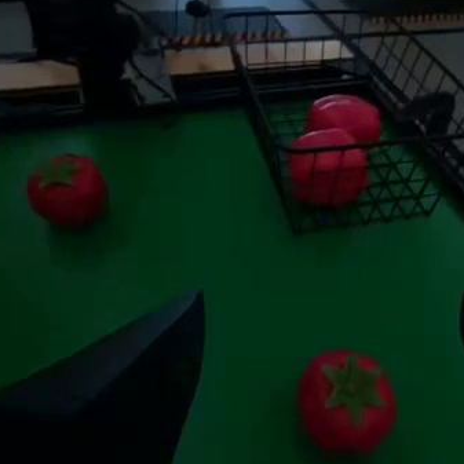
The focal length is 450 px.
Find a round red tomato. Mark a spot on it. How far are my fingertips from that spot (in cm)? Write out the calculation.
Where the fingertips would meet: at (337, 308), depth ~ 10.9 cm
Round red tomato: at (344, 393), depth ~ 28.4 cm
Forward = object depth - fingertip depth = 28.4 - 10.9 = 17.5 cm
Right of the fingertips ~ 2.1 cm
Down from the fingertips ~ 8.4 cm
Straight-line distance = sqrt(forward**2 + right**2 + down**2) = sqrt(17.5**2 + 2.1**2 + 8.4**2) = 19.5 cm
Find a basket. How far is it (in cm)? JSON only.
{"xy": [376, 190], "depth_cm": 52.3}
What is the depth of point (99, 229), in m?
0.444
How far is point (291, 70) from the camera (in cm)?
67.6
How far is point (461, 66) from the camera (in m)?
2.828
